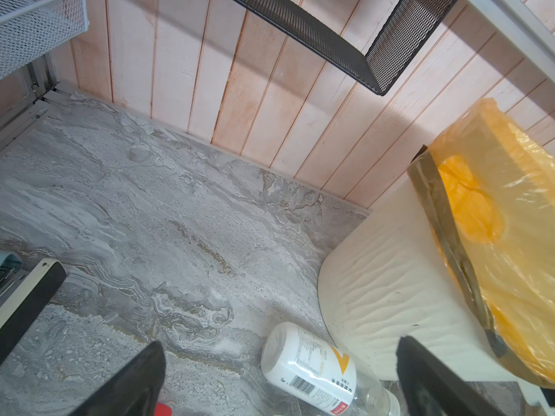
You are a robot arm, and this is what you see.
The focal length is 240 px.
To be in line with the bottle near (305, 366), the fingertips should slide 2.9 centimeters to the right.
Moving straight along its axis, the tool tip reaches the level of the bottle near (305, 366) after 10.4 centimeters.
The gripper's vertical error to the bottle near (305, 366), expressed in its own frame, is 16.8 centimeters down.
